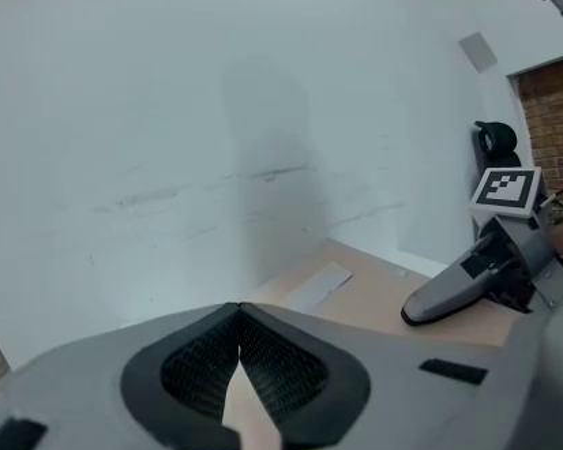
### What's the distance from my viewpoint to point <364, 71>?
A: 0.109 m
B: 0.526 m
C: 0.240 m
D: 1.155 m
B

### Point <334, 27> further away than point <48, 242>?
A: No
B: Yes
B

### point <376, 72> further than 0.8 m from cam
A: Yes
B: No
B

